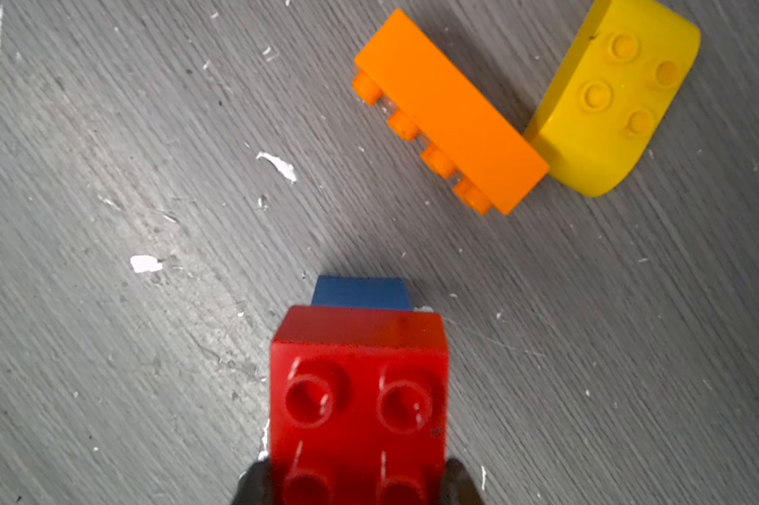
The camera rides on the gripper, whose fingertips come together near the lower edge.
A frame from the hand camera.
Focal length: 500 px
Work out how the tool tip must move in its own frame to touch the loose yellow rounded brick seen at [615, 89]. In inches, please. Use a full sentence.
It's 3.0 in to the right, 1.8 in up and 3.6 in forward.
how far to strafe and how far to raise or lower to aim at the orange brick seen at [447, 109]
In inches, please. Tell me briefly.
0.9 in to the right and 1.7 in up.
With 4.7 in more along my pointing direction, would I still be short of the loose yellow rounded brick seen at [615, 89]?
no
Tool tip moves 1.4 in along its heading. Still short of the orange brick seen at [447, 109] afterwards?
yes
